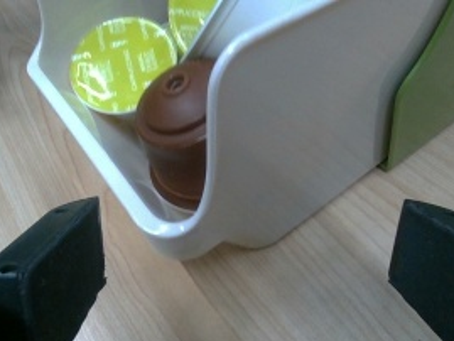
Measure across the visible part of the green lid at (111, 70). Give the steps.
Actual size ≈ 5.2 cm
Edge pixels: (84, 102), (153, 23)
Size in pixels = √((153 - 84)² + (102 - 23)²) = 105 px
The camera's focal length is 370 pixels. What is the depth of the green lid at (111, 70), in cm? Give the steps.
Distance from the camera = focal length · actual size / size in pixels = 370 · 5.2 / 105 = 18.3 cm
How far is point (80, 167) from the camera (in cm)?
20.7
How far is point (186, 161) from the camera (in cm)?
11.3
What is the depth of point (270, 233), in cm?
16.0
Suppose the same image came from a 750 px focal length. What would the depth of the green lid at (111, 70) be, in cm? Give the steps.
Distance from the camera = focal length · actual size / size in pixels = 750 · 5.2 / 105 = 37.1 cm
